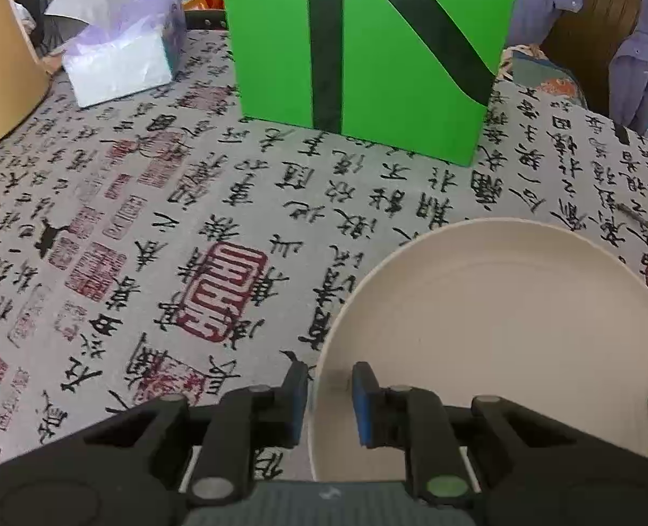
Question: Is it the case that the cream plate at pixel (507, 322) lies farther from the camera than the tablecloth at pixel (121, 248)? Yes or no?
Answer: no

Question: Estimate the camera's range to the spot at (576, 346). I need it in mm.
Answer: 184 mm

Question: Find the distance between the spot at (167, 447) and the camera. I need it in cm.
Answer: 7.3 cm

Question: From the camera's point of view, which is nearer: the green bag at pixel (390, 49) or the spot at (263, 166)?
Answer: the green bag at pixel (390, 49)

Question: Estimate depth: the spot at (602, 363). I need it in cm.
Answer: 17.6 cm

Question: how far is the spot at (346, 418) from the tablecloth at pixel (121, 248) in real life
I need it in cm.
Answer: 17.6 cm

